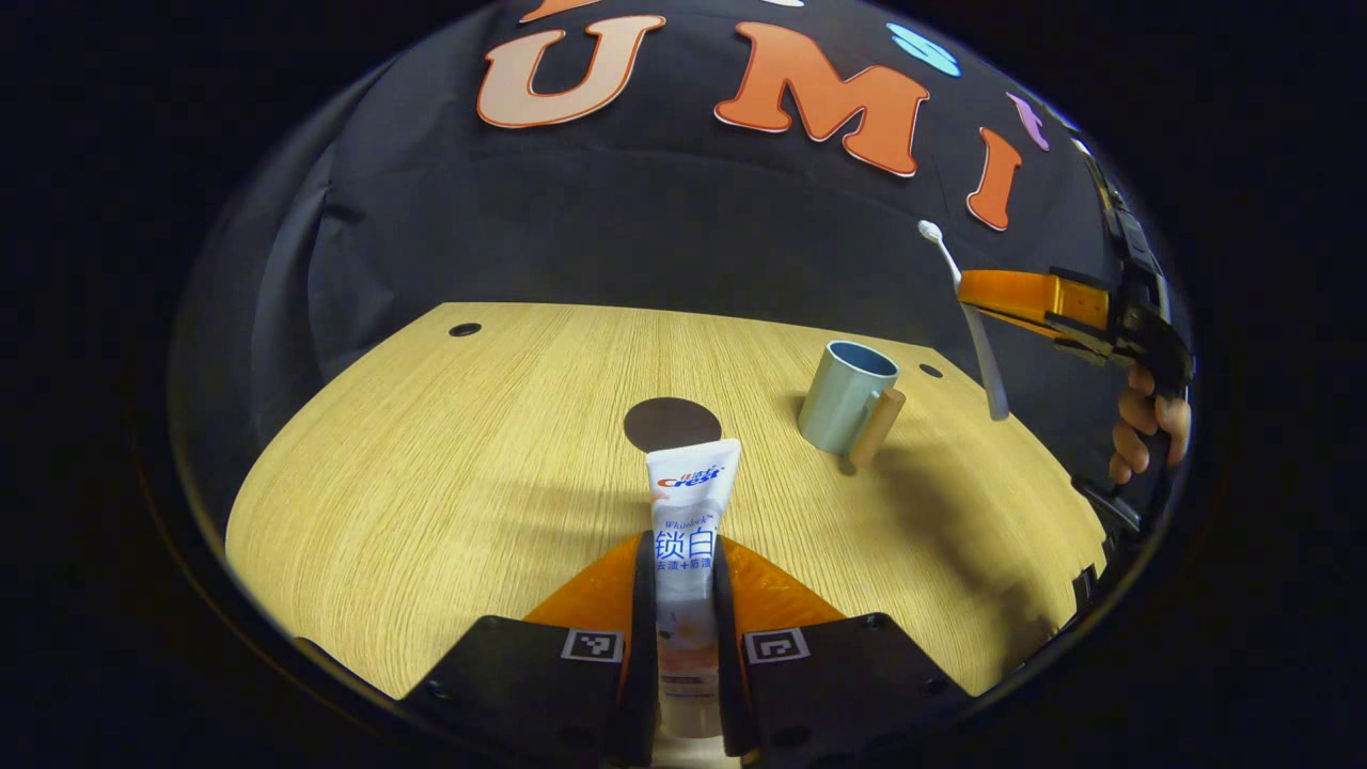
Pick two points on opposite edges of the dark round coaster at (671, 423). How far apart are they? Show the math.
Actual size ≈ 10.1 cm
Opposite edges: (625, 429), (714, 414)
Apparent size = √((714 − 625)² + (429 − 414)²) = 90 px
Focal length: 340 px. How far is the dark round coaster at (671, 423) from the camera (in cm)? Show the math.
Depth = focal length × actual size / apparent size = 340 × 10.1 / 90 = 38.2 cm
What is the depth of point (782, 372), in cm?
49.9
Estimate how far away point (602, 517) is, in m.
0.246
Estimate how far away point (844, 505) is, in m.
0.279
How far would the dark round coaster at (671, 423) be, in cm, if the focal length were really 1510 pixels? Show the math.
Depth = focal length × actual size / apparent size = 1510 × 10.1 / 90 = 169.5 cm
